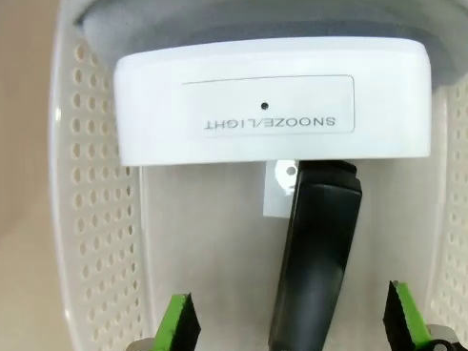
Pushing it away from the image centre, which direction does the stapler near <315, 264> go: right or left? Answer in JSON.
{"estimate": "right"}

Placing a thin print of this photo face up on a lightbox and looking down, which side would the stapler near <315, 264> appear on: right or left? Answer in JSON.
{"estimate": "right"}

